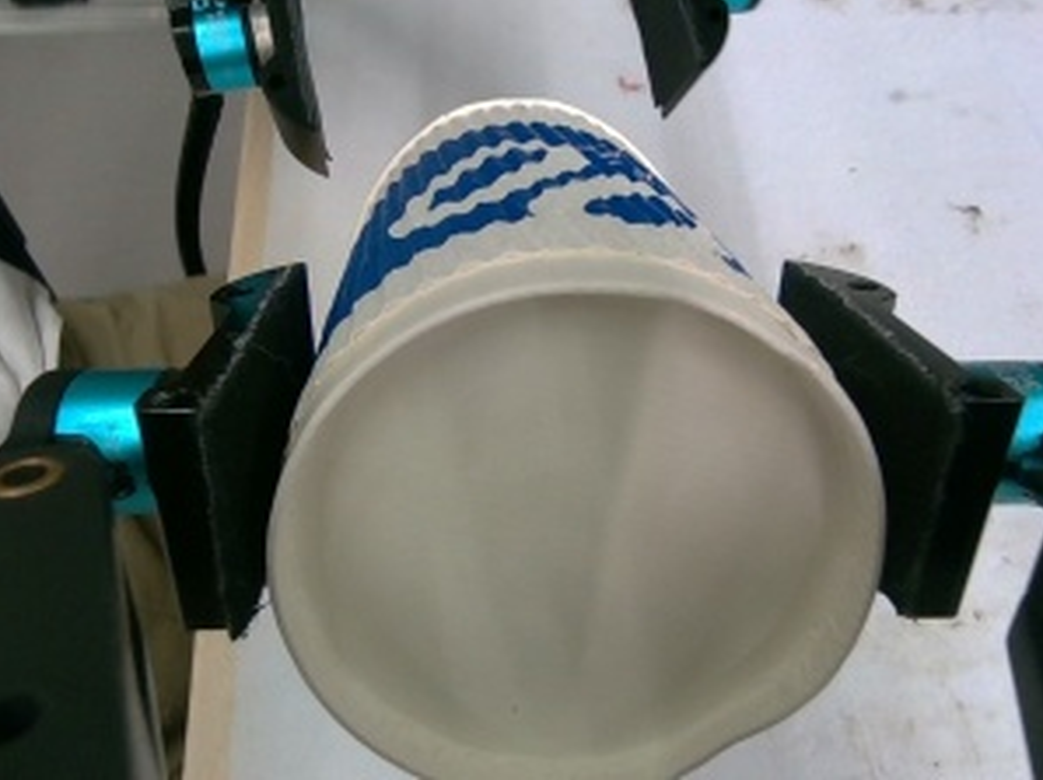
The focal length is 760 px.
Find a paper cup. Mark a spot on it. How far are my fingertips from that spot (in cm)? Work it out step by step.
Where the fingertips would meet: at (544, 403), depth ~ 11.2 cm
Paper cup: at (579, 515), depth ~ 7.6 cm
Ahead = object depth - fingertip depth = 7.6 - 11.2 = -3.6 cm
Right of the fingertips ~ 0.1 cm
Down from the fingertips ~ 0.9 cm
Straight-line distance = sqrt(ahead**2 + right**2 + down**2) = sqrt((-3.6)**2 + 0.1**2 + 0.9**2) = 3.7 cm
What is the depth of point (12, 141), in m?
1.165
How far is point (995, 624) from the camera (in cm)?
20.7
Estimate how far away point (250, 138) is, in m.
0.308
